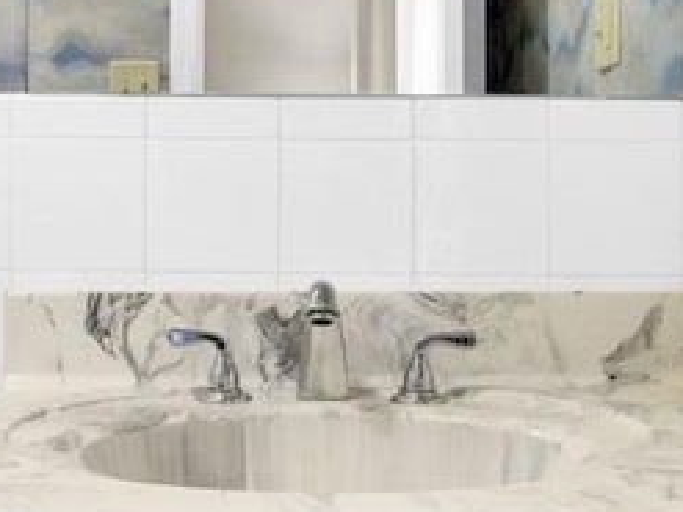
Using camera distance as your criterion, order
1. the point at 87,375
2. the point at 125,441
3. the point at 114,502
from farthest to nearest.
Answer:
the point at 87,375
the point at 125,441
the point at 114,502

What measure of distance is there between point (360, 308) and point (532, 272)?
0.21 meters

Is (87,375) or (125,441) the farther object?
(87,375)

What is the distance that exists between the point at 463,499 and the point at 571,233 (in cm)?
63

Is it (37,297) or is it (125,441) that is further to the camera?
(37,297)

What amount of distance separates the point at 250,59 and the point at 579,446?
61 cm

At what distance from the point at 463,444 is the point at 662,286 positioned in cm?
37

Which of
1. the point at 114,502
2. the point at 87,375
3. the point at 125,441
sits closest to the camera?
the point at 114,502

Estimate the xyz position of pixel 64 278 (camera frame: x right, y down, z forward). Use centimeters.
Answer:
(-33, 3, 150)

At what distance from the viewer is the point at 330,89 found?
4.99 ft

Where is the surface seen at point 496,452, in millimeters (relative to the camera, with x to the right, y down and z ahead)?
(153, 195, 1318)

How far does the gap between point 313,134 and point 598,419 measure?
1.53ft

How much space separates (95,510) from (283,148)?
0.68m

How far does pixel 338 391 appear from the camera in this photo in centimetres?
142

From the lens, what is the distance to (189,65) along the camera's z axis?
5.02ft

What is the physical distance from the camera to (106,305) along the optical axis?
1484 millimetres

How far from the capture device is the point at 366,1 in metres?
1.51

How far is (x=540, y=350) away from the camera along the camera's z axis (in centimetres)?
154

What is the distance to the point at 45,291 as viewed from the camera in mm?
1493

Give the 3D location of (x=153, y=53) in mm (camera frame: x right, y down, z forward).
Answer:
(-226, -243, 1531)

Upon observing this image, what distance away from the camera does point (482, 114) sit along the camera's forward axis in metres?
1.54

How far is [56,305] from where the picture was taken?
1.48 metres
